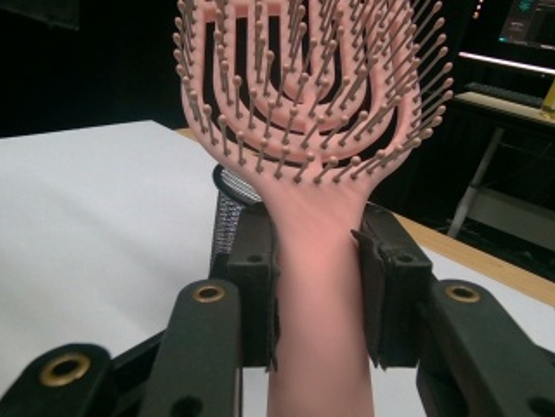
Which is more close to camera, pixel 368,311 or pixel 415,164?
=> Pixel 368,311
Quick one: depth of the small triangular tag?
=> Not in frame
